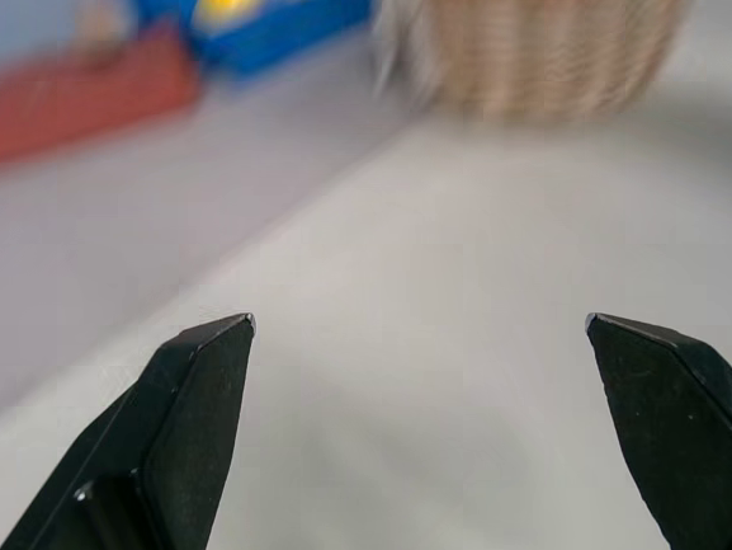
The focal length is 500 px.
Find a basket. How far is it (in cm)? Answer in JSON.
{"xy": [535, 60], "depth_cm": 31.6}
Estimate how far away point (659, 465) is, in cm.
8.0
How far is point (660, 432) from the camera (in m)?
0.079
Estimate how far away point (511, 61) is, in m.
0.318
